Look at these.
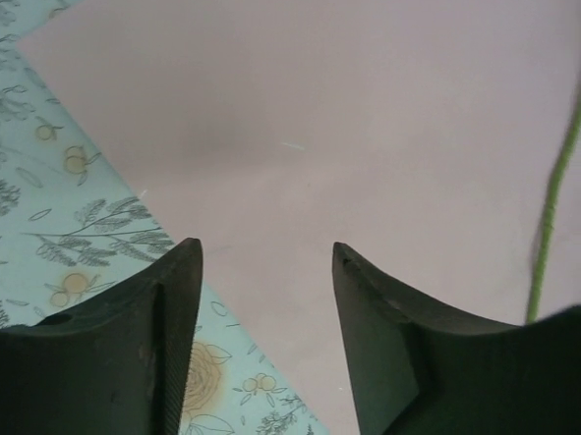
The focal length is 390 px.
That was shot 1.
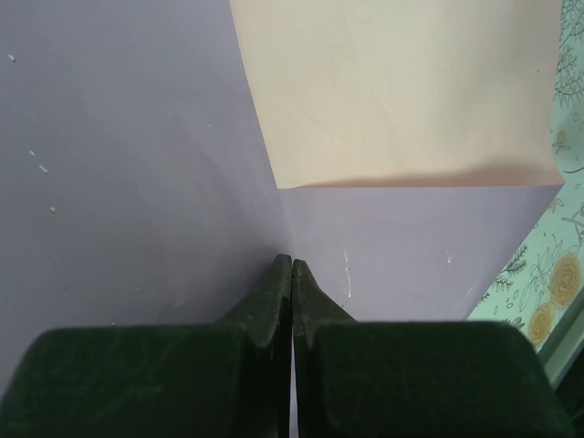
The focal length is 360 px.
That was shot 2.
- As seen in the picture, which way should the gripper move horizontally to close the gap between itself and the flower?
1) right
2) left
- 1) right
